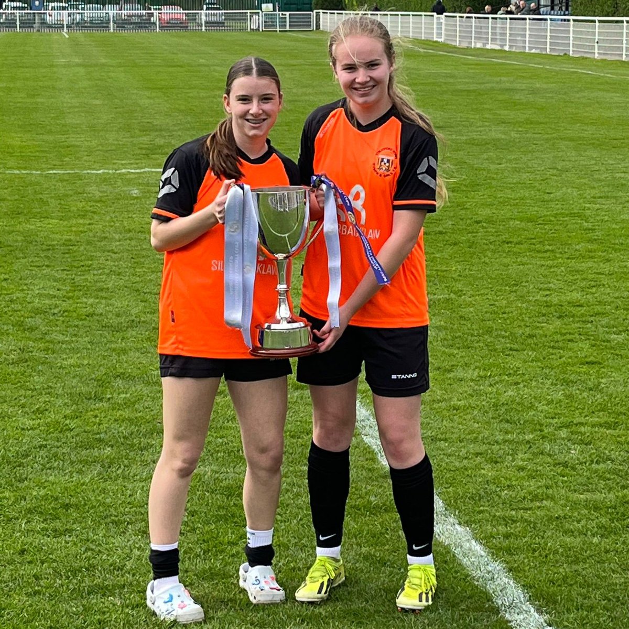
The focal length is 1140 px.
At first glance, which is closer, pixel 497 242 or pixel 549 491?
pixel 549 491

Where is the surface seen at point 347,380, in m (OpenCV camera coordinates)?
(0.10, 0.21, 3.59)

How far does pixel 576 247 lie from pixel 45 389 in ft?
16.3

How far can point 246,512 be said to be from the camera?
374 centimetres

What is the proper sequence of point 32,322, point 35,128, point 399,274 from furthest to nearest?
point 35,128, point 32,322, point 399,274

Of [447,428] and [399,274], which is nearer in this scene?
[399,274]

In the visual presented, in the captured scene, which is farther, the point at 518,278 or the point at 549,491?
the point at 518,278

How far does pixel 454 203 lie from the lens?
1140cm

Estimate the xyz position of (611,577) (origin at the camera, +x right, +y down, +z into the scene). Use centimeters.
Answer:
(101, 90, 389)

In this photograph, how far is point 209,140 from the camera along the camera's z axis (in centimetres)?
336

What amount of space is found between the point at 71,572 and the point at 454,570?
52.3 inches

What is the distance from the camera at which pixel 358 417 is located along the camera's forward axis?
18.4 ft

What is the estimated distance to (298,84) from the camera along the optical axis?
25.2m

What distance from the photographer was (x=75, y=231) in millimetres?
10094

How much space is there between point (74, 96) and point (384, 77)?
20240mm

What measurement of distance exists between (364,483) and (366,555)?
70 centimetres

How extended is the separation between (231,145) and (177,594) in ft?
4.66

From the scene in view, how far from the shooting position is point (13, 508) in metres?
4.46

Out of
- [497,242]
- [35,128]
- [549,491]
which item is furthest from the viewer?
[35,128]

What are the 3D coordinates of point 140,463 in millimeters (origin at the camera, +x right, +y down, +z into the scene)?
(-755, 646, 4938)

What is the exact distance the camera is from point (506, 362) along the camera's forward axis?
635 centimetres

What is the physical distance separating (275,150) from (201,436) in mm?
920

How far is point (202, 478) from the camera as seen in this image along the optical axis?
15.7 feet
